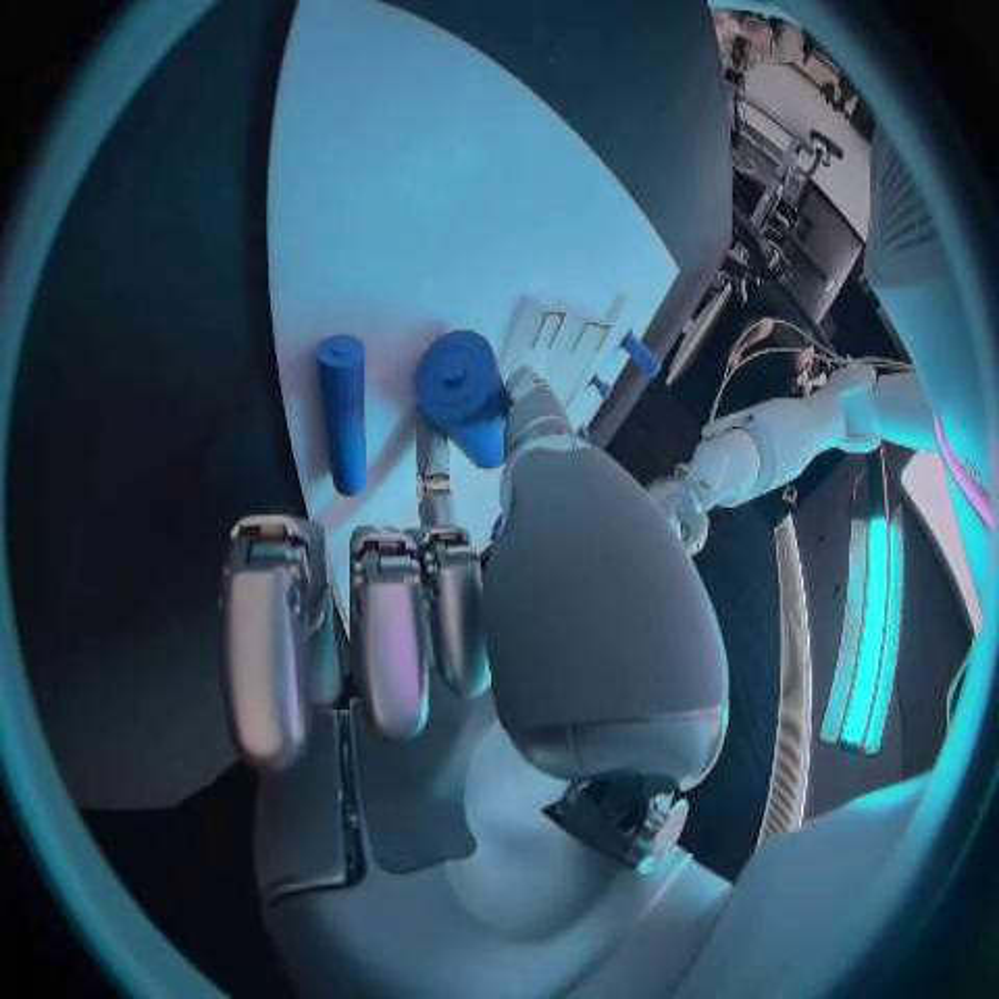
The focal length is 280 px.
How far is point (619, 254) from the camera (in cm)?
15.0
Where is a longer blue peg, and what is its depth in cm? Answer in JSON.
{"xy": [342, 411], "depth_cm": 7.6}
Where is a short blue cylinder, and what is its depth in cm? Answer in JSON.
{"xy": [463, 390], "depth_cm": 10.7}
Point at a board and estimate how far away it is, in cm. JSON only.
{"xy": [458, 190], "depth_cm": 6.8}
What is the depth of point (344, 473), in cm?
9.3
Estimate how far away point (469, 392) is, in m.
0.11
